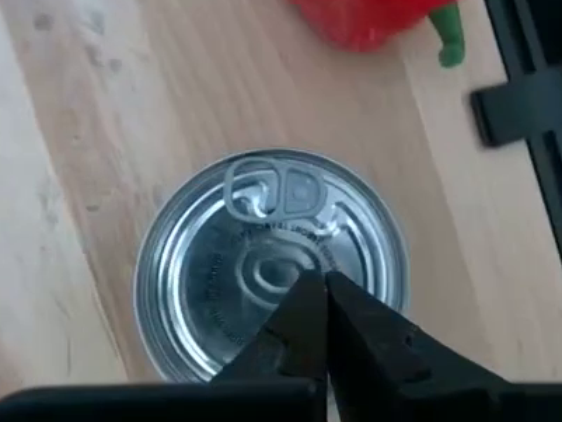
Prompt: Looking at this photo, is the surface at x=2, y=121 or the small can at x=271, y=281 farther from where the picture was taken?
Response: The surface at x=2, y=121.

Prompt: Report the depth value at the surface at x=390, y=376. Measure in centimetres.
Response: 6.1 centimetres.

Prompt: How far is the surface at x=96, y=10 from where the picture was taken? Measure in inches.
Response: 6.5 inches.

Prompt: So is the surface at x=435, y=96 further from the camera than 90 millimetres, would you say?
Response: Yep.

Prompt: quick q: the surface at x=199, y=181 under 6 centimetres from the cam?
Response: Nope.

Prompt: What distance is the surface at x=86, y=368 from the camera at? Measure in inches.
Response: 6.5 inches.

